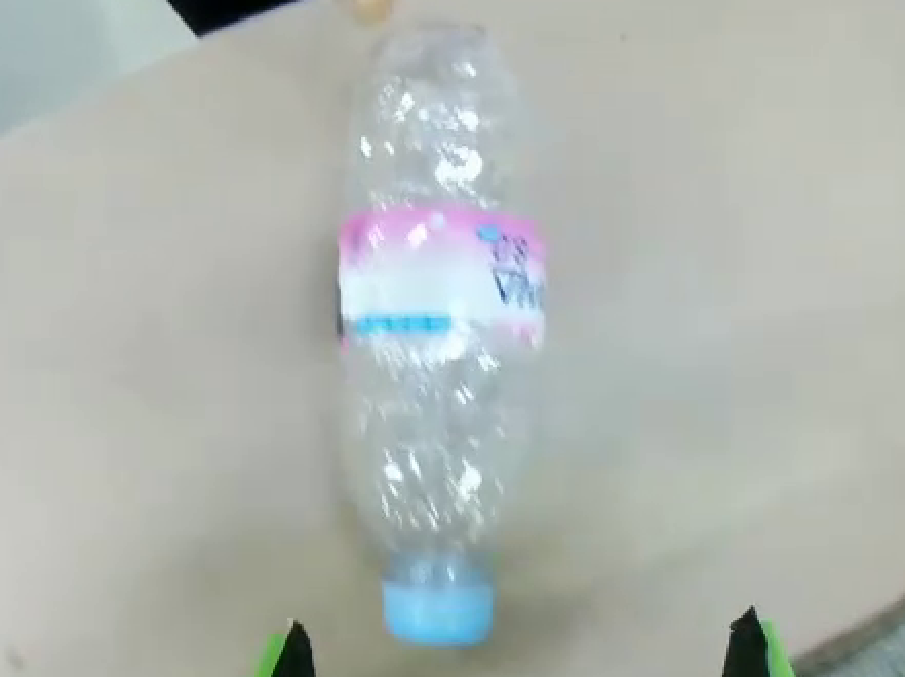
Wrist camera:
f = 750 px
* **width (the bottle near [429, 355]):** 55 millimeters
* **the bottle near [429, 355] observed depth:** 188 millimeters
